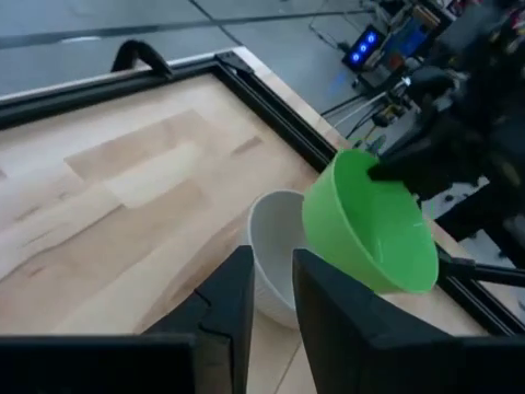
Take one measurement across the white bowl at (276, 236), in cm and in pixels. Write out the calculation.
Physical size ≈ 13.2 cm
Edges: (276, 192), (276, 321)
Size in the image = 321 - 192 = 129 px
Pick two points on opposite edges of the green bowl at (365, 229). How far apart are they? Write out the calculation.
Physical size ≈ 11.4 cm
Edges: (316, 181), (435, 279)
Size in the image = sqrt((435 - 316)^2 + (279 - 181)^2) = 154 px
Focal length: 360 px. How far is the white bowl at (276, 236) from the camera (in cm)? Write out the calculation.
Depth = focal length * physical size / size in the image = 360 * 13.2 / 129 = 36.8 cm
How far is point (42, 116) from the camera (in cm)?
37.1
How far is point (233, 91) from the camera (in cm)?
61.6
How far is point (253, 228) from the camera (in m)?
0.363
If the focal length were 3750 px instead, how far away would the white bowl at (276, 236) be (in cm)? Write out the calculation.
Depth = focal length * physical size / size in the image = 3750 * 13.2 / 129 = 383.7 cm
